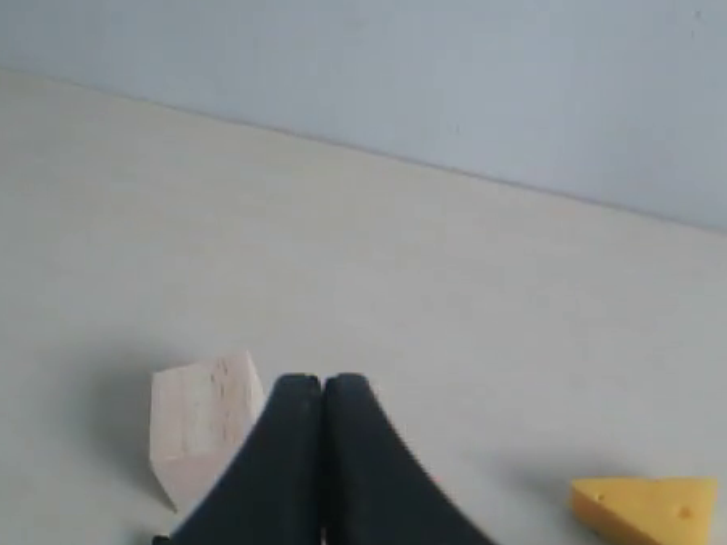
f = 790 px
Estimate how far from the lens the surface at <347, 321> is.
Its depth is about 57.6 cm.
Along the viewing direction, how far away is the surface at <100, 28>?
I'd say 73.4 cm.
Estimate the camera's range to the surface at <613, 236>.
That's 60.9 cm.
